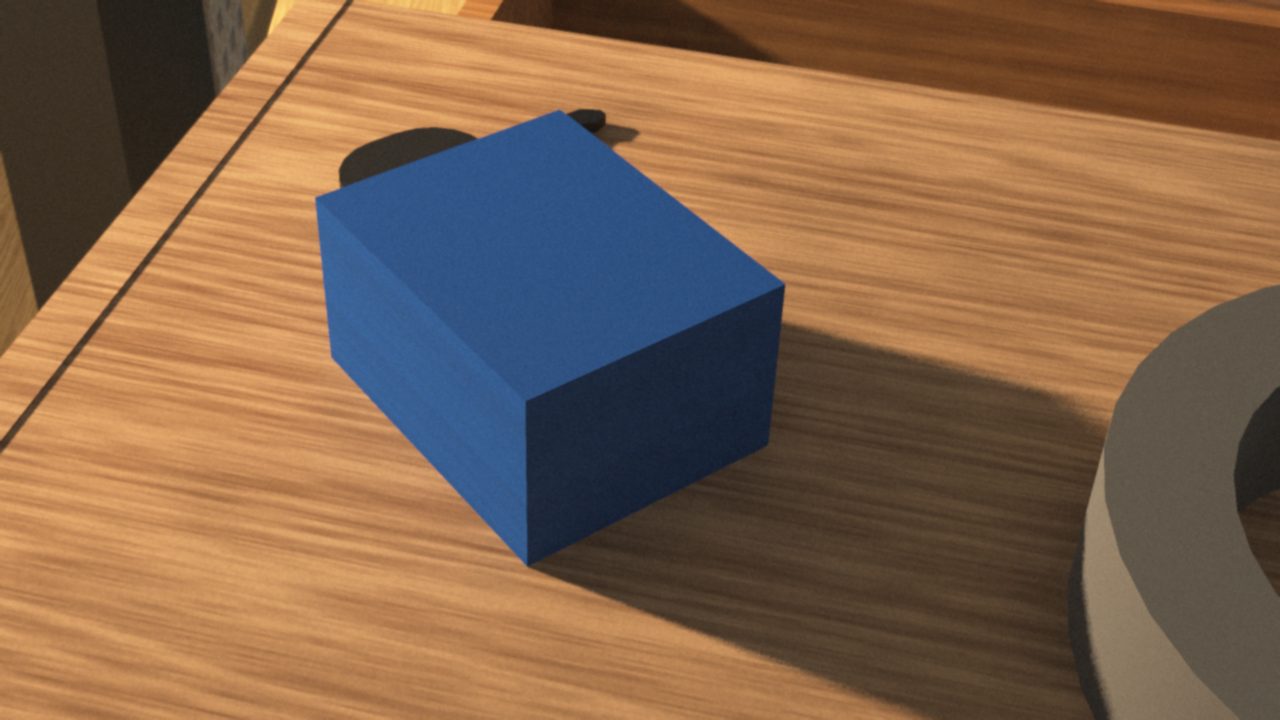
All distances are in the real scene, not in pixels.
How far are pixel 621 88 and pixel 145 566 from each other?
0.139 meters

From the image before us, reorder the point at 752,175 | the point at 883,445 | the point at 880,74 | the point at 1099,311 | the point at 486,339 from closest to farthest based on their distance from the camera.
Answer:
the point at 486,339, the point at 883,445, the point at 1099,311, the point at 752,175, the point at 880,74

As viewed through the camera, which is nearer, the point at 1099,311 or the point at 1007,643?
the point at 1007,643

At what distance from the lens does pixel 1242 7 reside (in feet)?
1.376

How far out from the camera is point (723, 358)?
23.8 centimetres

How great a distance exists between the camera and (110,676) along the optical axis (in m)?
0.220

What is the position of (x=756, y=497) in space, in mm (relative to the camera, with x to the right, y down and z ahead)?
(16, 19, 248)

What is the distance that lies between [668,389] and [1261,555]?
8.5 centimetres

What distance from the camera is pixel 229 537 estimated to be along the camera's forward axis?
239mm

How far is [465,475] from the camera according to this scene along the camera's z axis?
242 millimetres

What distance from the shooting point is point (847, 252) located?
0.964 ft

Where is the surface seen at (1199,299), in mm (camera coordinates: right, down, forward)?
(91, -10, 287)

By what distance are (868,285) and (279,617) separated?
0.367 ft

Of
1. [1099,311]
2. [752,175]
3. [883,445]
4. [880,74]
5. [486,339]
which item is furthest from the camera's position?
[880,74]

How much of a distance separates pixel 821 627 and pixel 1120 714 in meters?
0.039

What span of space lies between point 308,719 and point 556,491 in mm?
43

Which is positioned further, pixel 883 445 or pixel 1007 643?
pixel 883 445

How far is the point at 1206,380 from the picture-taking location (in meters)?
0.234

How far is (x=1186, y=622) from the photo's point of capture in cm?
20.1

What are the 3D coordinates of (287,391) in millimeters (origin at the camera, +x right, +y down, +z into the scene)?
(-52, 5, 262)

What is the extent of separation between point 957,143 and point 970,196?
17mm

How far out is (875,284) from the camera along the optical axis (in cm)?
28.7
